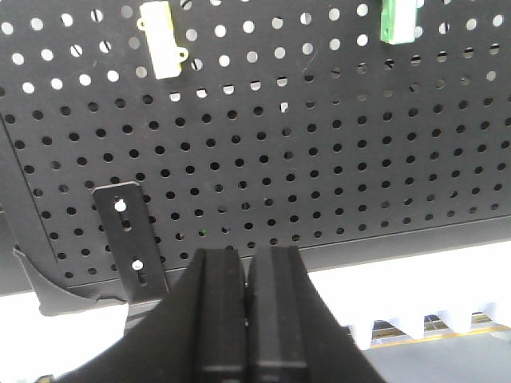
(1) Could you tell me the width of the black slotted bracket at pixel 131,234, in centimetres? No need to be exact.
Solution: 3 centimetres, roughly.
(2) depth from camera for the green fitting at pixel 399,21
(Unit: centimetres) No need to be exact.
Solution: Close to 20 centimetres.
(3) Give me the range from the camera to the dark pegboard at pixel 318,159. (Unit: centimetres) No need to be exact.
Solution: Roughly 25 centimetres from the viewpoint.
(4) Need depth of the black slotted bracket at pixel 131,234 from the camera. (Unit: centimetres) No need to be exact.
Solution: I'd say 26 centimetres.
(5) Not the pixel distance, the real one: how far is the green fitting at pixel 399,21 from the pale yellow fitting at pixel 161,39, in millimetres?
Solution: About 123 millimetres, straight-line.
